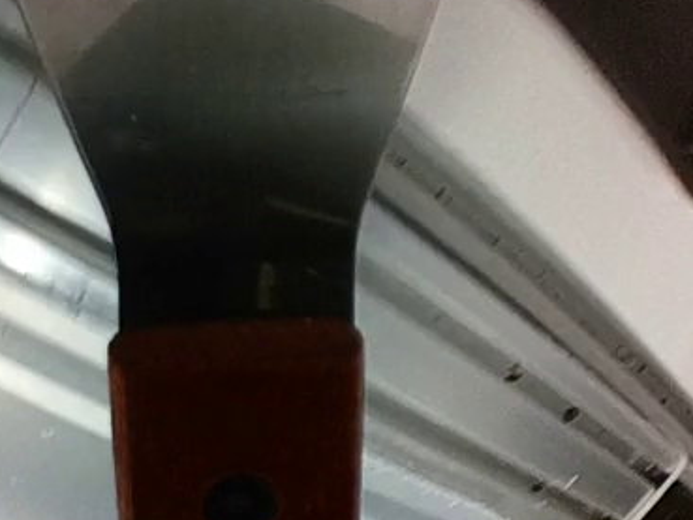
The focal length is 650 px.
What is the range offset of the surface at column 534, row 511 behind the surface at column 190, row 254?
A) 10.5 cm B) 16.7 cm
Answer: B
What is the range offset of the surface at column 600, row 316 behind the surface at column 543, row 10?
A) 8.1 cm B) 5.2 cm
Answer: B
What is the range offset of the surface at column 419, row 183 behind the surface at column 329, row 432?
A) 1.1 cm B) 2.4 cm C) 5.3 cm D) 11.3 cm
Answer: D
